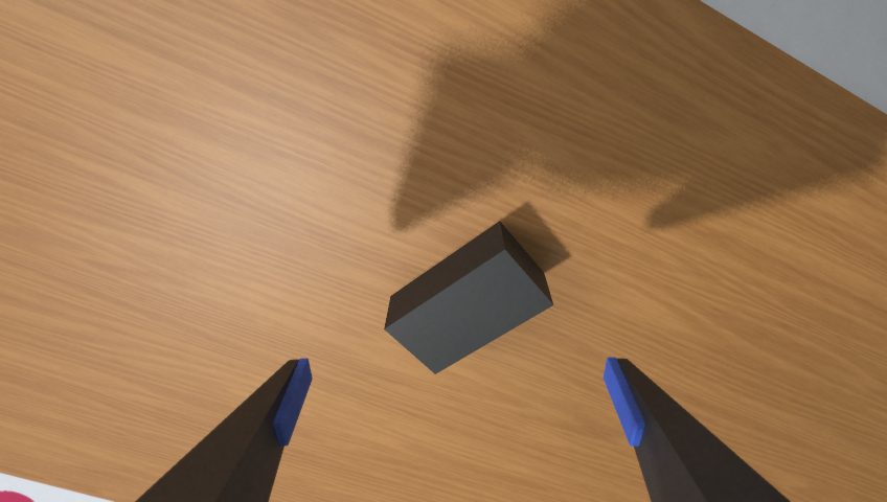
Taken left-right from the claw, the block at pixel (468, 299) is located 0.4 centimeters to the right.
With respect to the gripper tips, the lateral displacement of pixel (78, 345) is 15.8 centimeters to the left.
Depth-wise, along the approach, the block at pixel (468, 299) lies in front of the fingers by 3.1 centimeters.
Along its own axes, the gripper should go toward pixel (319, 77) by 4.1 centimeters to the left and 6.9 centimeters up.
Laterally, pixel (665, 340) lies away from the gripper tips by 8.5 centimeters to the right.
Projected onto the approach axis, the distance from the fingertips to pixel (665, 340) comes to 5.1 centimeters.
